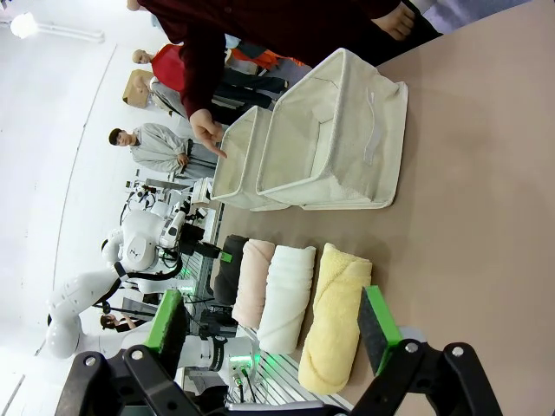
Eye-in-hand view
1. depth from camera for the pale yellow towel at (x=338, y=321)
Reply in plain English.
The pale yellow towel at (x=338, y=321) appears at a camera distance of 0.424 m.
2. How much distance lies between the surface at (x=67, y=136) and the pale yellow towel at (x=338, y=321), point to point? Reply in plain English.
The straight-line distance between the surface at (x=67, y=136) and the pale yellow towel at (x=338, y=321) is 5.449 m.
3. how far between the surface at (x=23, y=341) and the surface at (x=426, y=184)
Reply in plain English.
The surface at (x=23, y=341) and the surface at (x=426, y=184) are 5.707 m apart.
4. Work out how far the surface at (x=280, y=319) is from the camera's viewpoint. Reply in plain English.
In camera coordinates, the surface at (x=280, y=319) has a depth of 0.560 m.
